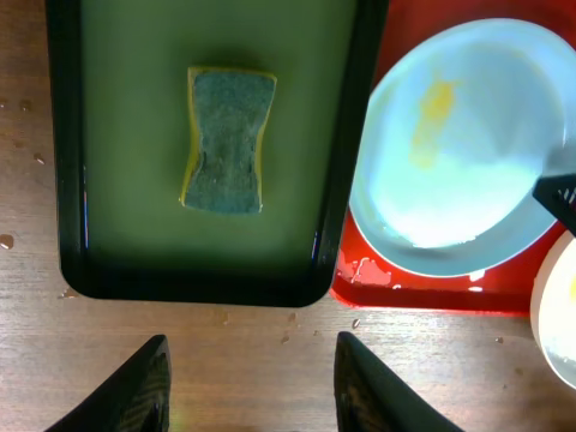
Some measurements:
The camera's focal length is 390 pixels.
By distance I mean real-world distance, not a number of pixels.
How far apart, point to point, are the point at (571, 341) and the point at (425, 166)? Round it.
24 cm
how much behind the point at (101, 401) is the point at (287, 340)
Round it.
Approximately 29 cm.
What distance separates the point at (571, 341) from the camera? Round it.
I'd say 39 cm.
